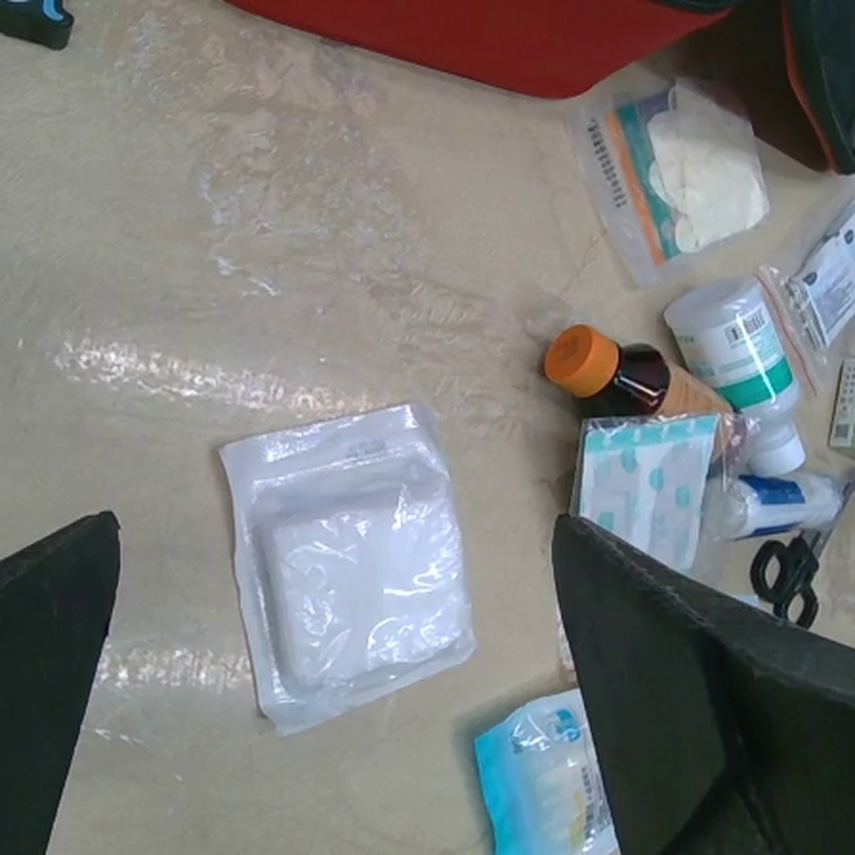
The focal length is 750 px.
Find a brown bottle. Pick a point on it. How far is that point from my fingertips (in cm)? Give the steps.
Where the fingertips would meet: pixel (333, 526), depth: about 14.8 cm
Brown bottle: pixel (615, 378), depth: about 31.6 cm
Ahead = object depth - fingertip depth = 31.6 - 14.8 = 16.8 cm
Right of the fingertips: about 11.0 cm
Down from the fingertips: about -3.5 cm
Distance = sqrt(ahead^2 + right^2 + down^2) = sqrt(16.8^2 + 11.0^2 + (-3.5)^2) = 20.4 cm
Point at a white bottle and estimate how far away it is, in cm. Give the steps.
Location: (720, 321)
Edge pixels: (705, 285), (789, 469)
Span in the image = sqrt((789 - 705)^2 + (469 - 285)^2) = 202 px
Physical span: about 10.3 cm
Depth = focal length * physical span / span in the image = 750 * 10.3 / 202 = 38.2 cm
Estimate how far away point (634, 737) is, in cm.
10.3
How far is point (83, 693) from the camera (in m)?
0.127
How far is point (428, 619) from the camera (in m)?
0.290
